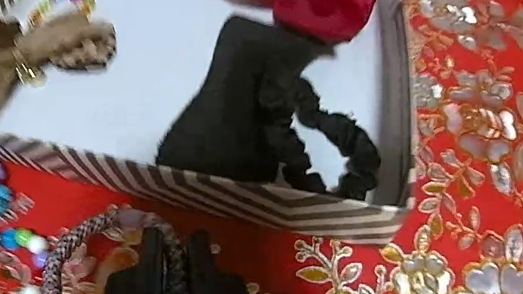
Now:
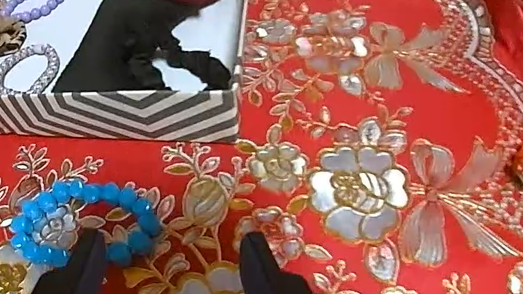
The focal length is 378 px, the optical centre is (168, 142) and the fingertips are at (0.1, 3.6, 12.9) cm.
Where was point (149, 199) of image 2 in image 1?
out of view
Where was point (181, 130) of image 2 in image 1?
[327, 231]
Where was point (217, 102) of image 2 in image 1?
[386, 217]
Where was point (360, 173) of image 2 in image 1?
out of view
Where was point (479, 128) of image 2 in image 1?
out of view
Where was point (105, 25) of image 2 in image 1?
[230, 65]
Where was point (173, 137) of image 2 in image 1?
[312, 233]
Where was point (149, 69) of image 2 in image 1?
[293, 142]
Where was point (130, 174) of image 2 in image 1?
[253, 270]
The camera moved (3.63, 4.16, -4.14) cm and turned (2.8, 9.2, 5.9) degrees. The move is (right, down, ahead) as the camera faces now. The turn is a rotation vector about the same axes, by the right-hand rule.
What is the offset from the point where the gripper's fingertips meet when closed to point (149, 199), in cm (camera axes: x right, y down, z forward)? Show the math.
Match in image 1: out of view, so can't triangulate
Depth: about 17.5 cm
Right of the camera = (x - centre x) * depth / focal length = (149 - 168) * 17.5 / 378 = -0.9 cm
Down from the camera = (y - centre y) * depth / focal length = (199 - 142) * 17.5 / 378 = 2.6 cm
Offset = (right, down, depth) - fingertips = (-0.9, 2.6, 17.5) - (0.1, 3.6, 12.9) = (-1.0, -1.0, 4.6) cm
Between the fingers? no
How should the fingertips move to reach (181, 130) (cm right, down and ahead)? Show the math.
Match in image 1: (327, 231)
Lens distortion: significant, but it mostly cancels in the depth
Without the rotation = (327, 231) rotated by (-2.8, -9.2, -5.9) degrees = (270, 232)
Disparity in y = 232 - 130 = 102 px
Pixels from centre = 232 - 142 = 90 px
Depth = (focal length * move down - pixels from centre * move ahead) / disparity = (378 * 4.16 - 90 * (-4.14)) / 102 = (1572.48 - (-372.6)) / 102 = 1945.08 / 102 = 19.1 cm
Right of the camera = (x - centre x) * depth / focal length = (181 - 168) * 19.1 / 378 = 0.7 cm
Down from the camera = (y - centre y) * depth / focal length = (130 - 142) * 19.1 / 378 = -0.6 cm
Offset = (right, down, depth) - fingertips = (0.7, -0.6, 19.1) - (0.1, 3.6, 12.9) = (0.6, -4.2, 6.2) cm
Between the fingers? no
